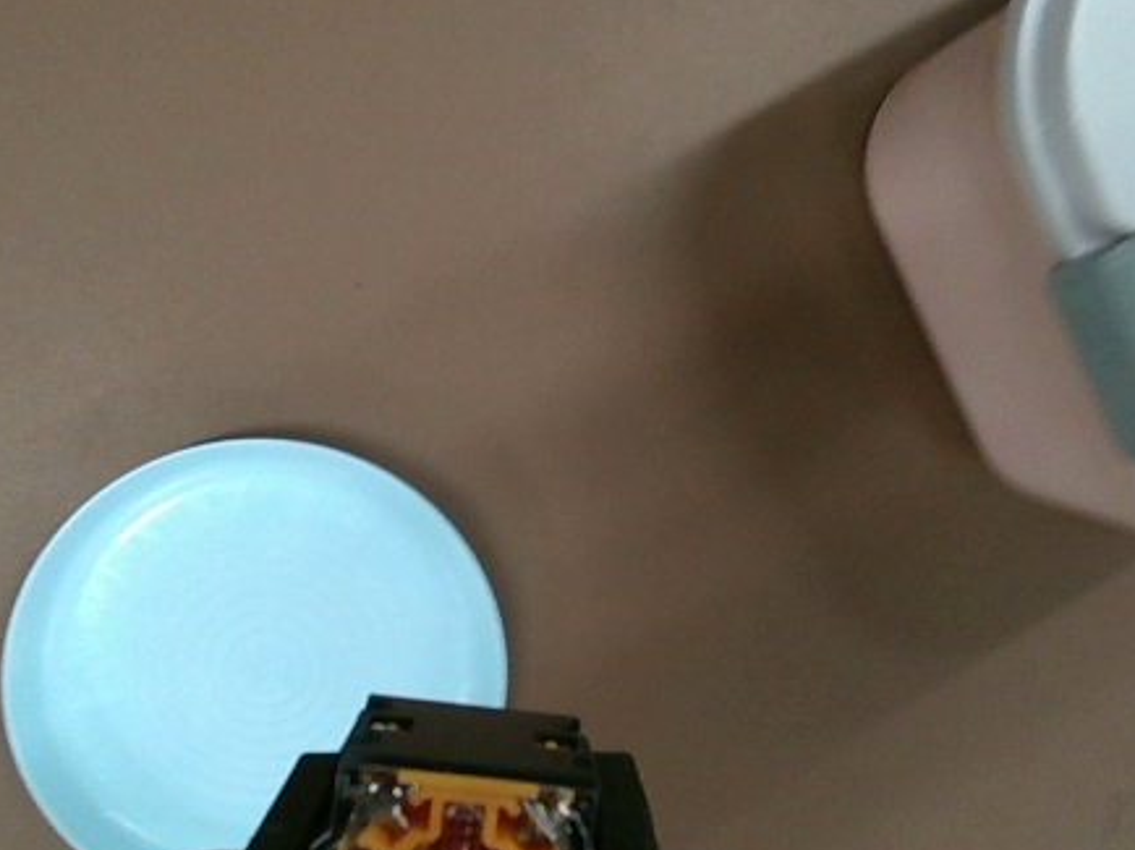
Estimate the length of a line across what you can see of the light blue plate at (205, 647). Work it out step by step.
Real span ≈ 18.1 cm
Edges: (14, 758), (443, 517)
Span in the image = √((443 − 14)² + (758 − 517)²) = 492 px
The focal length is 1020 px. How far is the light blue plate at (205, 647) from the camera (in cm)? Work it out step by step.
Depth = focal length × real span / span in the image = 1020 × 18.1 / 492 = 37.5 cm
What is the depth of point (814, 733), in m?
0.442
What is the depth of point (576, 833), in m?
0.129
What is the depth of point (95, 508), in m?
0.365
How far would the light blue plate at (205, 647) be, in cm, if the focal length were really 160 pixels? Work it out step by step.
Depth = focal length × real span / span in the image = 160 × 18.1 / 492 = 5.9 cm
